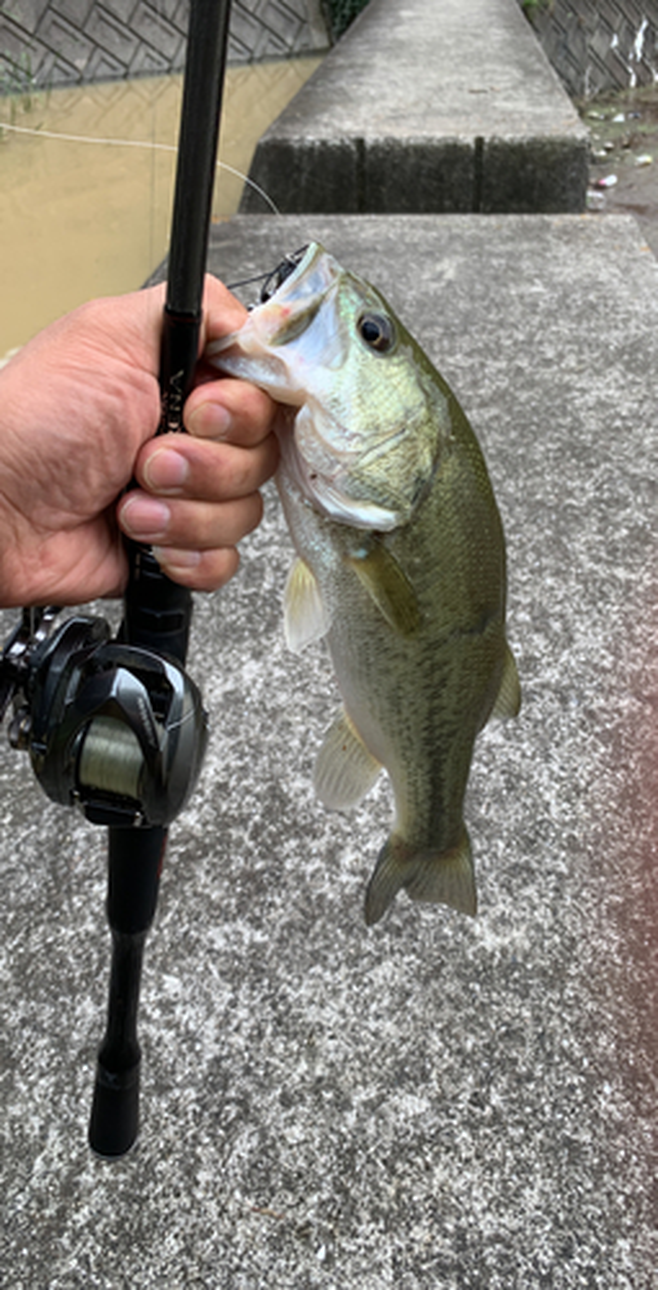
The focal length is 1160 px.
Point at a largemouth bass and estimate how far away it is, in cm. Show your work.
Pixel: (383, 563)
Edge pixels: (316, 243), (460, 909)
Size in the image = √((460 - 316)² + (909 - 243)²) = 681 px
Real size ≈ 24.0 cm
Depth = focal length · real size / size in the image = 1160 · 24.0 / 681 = 40.9 cm
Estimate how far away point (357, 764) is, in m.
0.465
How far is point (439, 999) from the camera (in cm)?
53.3
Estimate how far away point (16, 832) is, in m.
0.601
